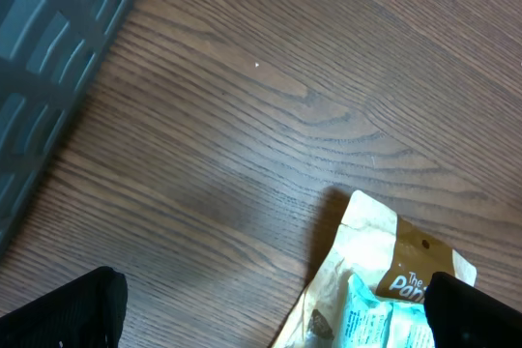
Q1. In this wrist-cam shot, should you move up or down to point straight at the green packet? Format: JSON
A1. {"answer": "down"}

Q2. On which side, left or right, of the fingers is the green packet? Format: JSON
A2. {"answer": "right"}

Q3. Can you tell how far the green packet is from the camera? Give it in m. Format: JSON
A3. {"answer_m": 0.197}

